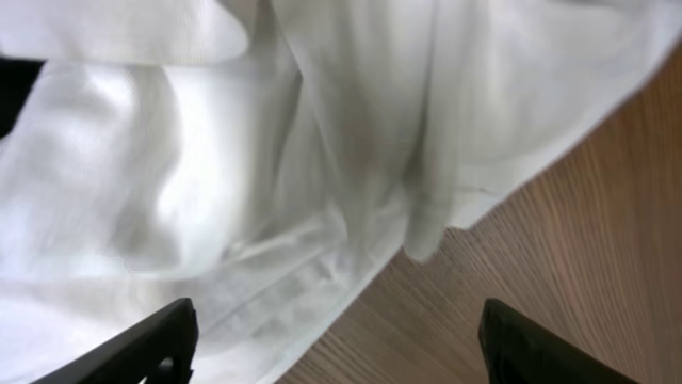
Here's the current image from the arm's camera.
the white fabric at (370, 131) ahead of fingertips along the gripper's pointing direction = 0.06 metres
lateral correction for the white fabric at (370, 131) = right
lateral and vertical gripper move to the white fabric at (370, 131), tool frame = right 0.01 metres and up 0.03 metres
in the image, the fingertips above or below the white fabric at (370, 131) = below
